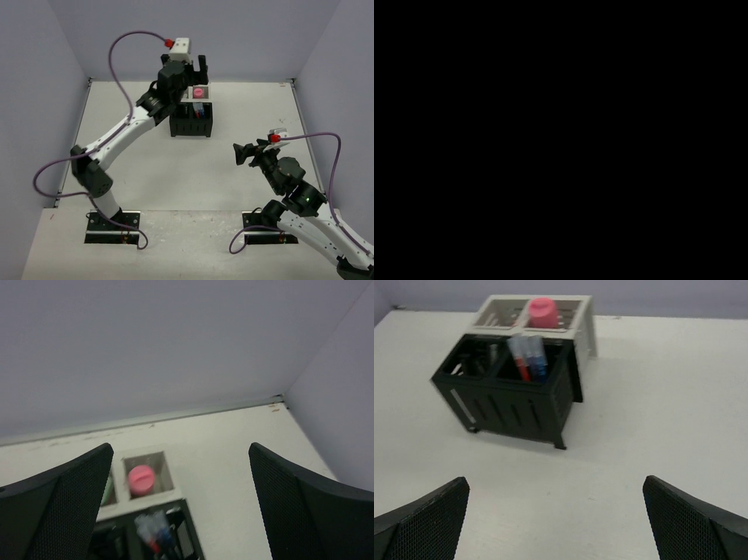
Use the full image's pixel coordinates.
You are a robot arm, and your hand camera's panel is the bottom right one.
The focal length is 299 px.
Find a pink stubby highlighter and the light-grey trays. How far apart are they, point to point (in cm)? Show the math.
Pink stubby highlighter: at (543, 312), depth ~ 43.8 cm
Light-grey trays: at (579, 324), depth ~ 44.7 cm
Gap across the image ~ 5.6 cm
Depth gap = 44.7 - 43.8 = 0.9 cm
Total distance = sqrt(gap across the image**2 + depth gap**2) = sqrt(5.6**2 + 0.9**2) = 5.7 cm
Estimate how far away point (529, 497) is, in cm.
43.7
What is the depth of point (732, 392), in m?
0.478
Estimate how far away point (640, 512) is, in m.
0.396
